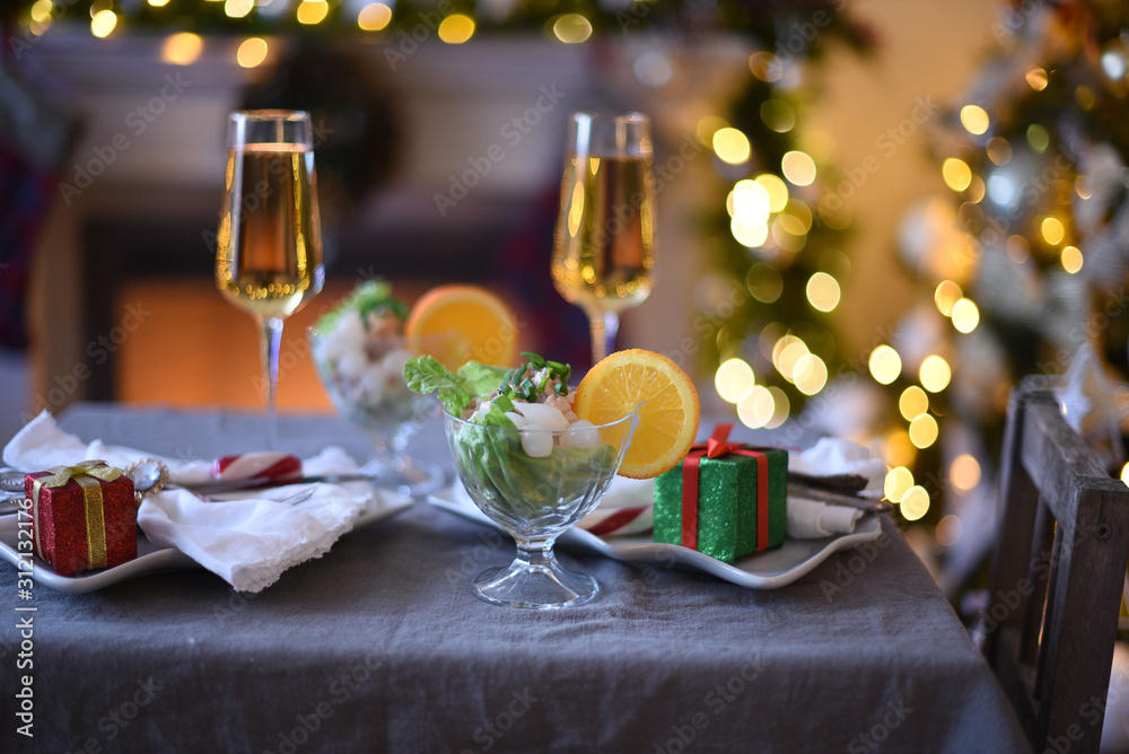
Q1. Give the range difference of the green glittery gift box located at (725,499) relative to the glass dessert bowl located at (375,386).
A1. -15.4 centimetres.

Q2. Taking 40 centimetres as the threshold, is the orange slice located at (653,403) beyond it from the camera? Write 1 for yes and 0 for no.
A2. 1

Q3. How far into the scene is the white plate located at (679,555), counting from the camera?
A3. 87.2 centimetres.

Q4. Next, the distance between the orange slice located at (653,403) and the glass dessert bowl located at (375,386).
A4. 23.9 centimetres.

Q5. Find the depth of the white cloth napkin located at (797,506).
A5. 91.6 centimetres.

